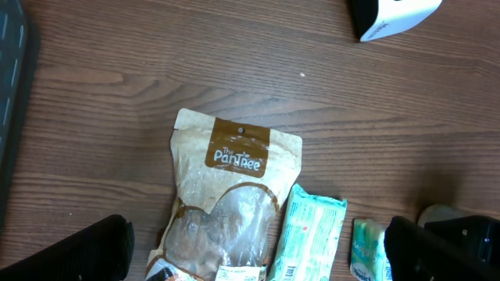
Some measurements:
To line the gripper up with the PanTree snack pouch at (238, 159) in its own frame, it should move 14 millimeters left and 73 millimeters down.
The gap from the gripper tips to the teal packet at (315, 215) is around 230 millimeters.
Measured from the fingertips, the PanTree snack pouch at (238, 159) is 192 millimeters away.
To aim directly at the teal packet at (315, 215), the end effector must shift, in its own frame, down.
